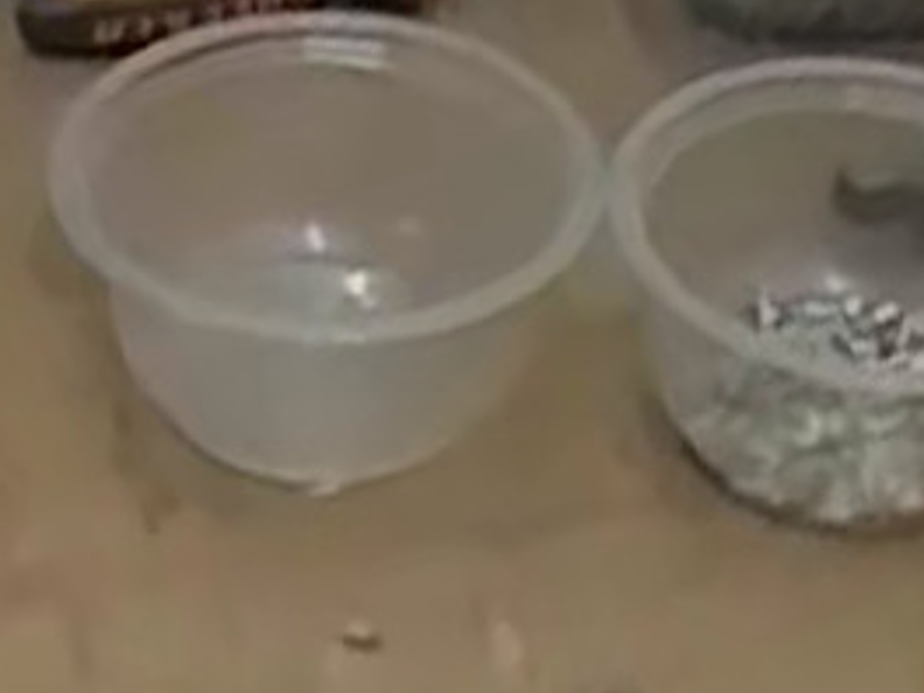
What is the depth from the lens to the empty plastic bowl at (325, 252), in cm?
57.7
